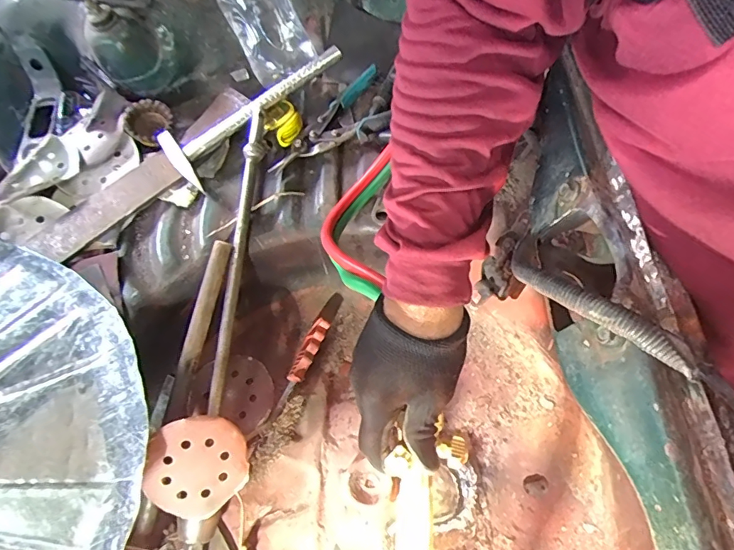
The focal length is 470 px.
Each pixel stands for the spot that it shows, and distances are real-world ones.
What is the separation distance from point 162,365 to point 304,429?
0.697ft

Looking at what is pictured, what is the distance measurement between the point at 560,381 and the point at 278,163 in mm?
471

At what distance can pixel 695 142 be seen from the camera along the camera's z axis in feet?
0.733

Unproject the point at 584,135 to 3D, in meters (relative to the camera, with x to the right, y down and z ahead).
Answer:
(0.153, -0.098, 0.331)

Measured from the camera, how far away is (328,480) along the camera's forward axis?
1.857 feet

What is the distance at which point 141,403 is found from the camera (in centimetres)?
51.1

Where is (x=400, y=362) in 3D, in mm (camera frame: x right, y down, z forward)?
(24, 64, 345)

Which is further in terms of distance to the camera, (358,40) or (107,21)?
(358,40)

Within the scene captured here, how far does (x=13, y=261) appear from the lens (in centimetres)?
60.0

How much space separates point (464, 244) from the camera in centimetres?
33.8

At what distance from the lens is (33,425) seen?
1.621 ft

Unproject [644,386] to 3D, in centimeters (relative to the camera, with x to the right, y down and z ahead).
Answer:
(14.4, 5.8, 24.5)

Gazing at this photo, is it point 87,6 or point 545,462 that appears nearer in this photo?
point 545,462

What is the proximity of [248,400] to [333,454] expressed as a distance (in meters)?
0.144

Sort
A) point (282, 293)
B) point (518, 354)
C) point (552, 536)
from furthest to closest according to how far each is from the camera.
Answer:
1. point (282, 293)
2. point (518, 354)
3. point (552, 536)

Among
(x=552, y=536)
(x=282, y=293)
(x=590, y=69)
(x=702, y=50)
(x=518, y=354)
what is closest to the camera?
(x=702, y=50)

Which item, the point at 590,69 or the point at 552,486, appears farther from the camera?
the point at 552,486

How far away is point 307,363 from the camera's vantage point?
2.120 ft

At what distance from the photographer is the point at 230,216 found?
629 mm

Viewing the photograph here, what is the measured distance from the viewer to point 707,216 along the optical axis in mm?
240

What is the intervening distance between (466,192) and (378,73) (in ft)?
1.478

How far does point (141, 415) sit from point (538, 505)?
0.464 meters

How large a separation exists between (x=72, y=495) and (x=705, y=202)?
57.4 cm
